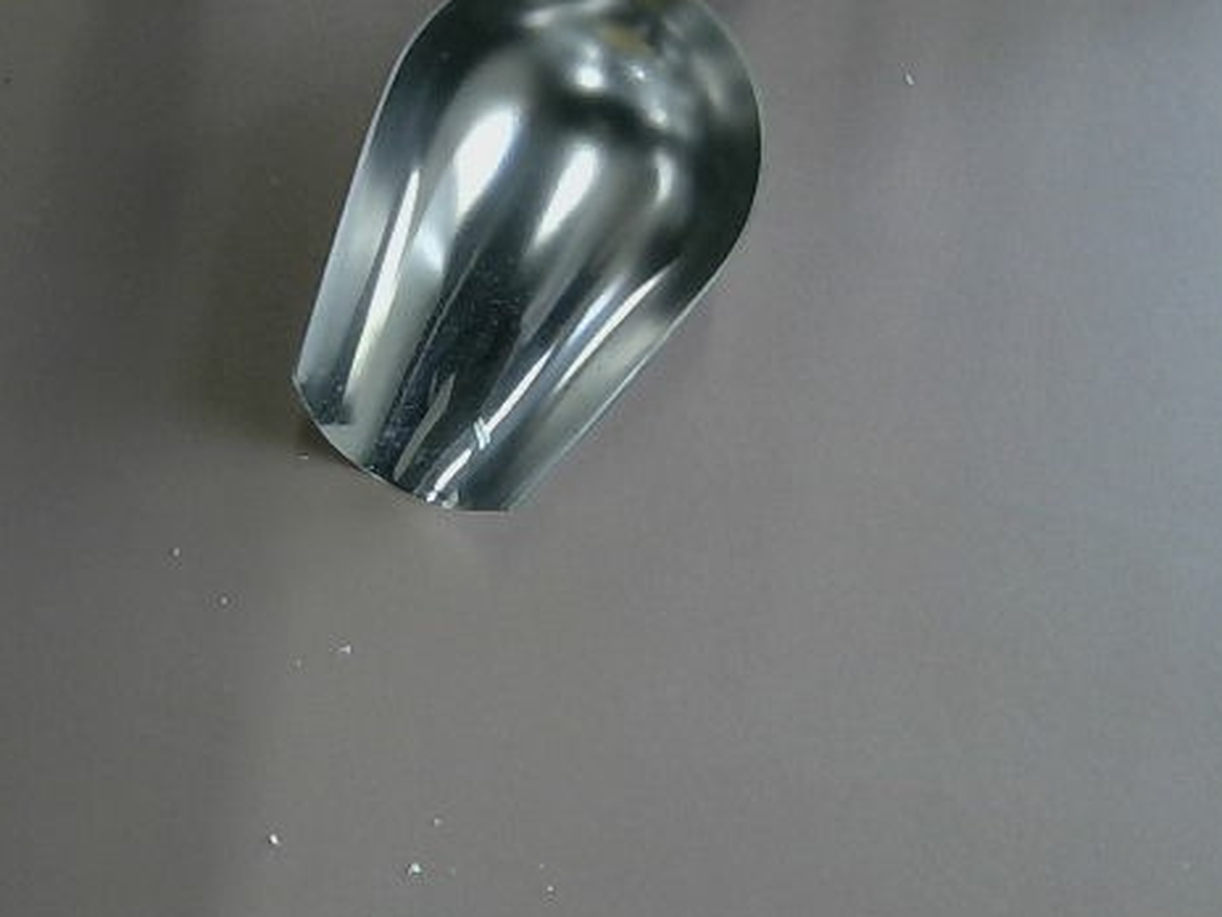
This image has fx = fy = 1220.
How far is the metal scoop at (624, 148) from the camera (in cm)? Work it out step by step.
Real span ≈ 9.5 cm
Edge pixels: (393, 71), (755, 192)
Span in the image = √((755 − 393)² + (192 − 71)²) = 382 px
Distance from the camera = focal length × real span ÷ span in the image = 1220 × 9.5 ÷ 382 = 30.3 cm
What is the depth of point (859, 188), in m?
0.349
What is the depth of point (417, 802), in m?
0.339
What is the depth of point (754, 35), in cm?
34.8
